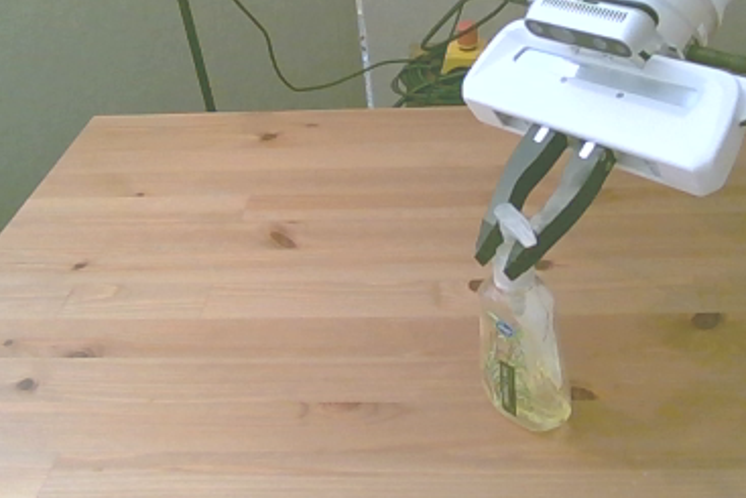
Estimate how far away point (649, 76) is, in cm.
51.7
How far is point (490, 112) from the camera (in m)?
0.578
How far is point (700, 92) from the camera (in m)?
0.492
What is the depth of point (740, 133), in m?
0.489
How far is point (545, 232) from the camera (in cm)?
50.6
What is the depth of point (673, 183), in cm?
49.8
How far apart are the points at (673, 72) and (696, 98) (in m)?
0.025
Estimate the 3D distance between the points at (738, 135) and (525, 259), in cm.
15.1
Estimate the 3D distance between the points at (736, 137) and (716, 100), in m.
0.025
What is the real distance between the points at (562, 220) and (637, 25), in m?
0.135
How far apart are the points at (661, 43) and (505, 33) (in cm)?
12.0
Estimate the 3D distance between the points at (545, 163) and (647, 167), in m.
0.067
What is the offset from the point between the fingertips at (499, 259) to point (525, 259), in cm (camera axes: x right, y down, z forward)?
1.6, -0.1, -0.9
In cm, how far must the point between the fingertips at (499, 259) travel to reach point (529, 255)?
2.1
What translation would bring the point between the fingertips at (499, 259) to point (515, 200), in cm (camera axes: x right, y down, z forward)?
1.1, -3.8, 0.9
